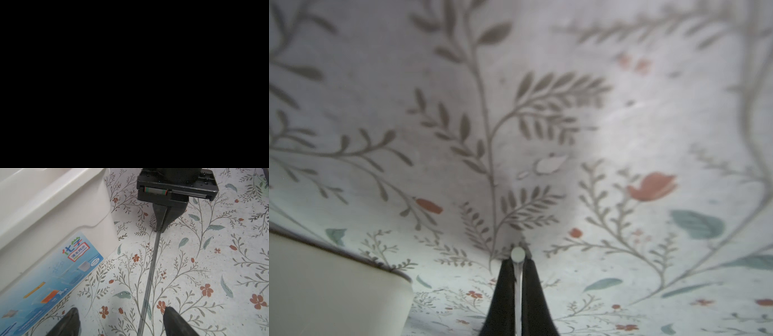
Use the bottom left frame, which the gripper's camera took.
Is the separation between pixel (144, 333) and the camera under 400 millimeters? Yep.
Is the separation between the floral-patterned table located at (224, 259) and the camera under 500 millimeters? Yep.
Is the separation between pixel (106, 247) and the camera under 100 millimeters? Nope.
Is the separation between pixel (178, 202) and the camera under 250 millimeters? Yep.
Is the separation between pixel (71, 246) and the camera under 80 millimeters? Nope.
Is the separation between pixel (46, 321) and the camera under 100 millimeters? Nope.
